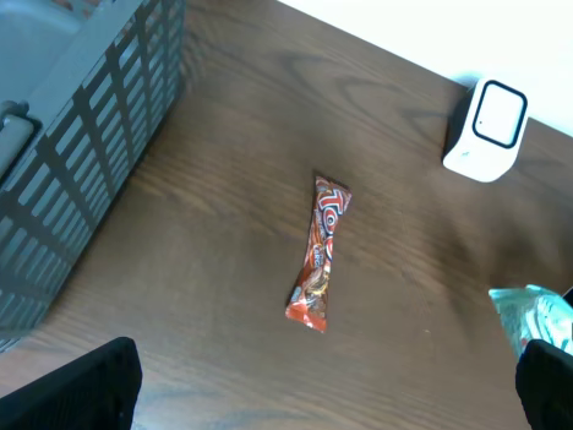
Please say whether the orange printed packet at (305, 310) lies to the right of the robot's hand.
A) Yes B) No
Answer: B
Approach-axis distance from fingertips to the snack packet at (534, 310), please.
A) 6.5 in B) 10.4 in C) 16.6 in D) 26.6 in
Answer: A
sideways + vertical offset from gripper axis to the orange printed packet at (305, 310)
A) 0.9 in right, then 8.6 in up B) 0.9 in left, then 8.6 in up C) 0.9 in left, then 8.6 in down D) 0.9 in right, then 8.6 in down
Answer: C
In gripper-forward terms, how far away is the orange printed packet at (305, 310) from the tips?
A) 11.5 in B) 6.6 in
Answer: A
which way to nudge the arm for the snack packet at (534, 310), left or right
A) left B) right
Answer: B
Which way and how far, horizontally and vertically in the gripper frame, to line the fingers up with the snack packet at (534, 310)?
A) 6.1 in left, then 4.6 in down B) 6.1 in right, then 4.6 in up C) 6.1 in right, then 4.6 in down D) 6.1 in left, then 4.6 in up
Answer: C
